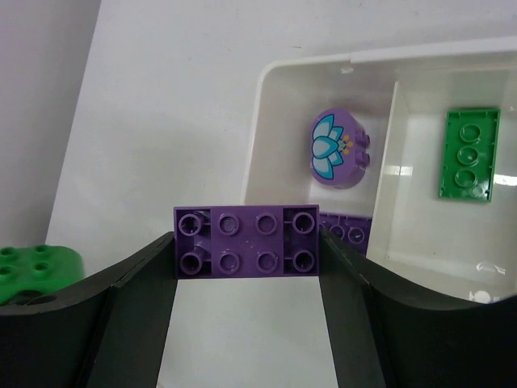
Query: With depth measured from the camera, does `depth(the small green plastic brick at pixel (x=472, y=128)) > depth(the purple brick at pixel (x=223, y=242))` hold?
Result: yes
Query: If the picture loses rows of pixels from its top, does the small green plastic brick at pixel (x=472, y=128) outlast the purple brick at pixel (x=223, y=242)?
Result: no
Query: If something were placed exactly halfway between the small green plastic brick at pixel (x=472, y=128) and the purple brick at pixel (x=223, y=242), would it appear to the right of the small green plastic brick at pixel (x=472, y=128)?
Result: no
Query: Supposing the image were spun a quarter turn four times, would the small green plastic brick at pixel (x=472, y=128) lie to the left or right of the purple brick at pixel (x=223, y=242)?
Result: right
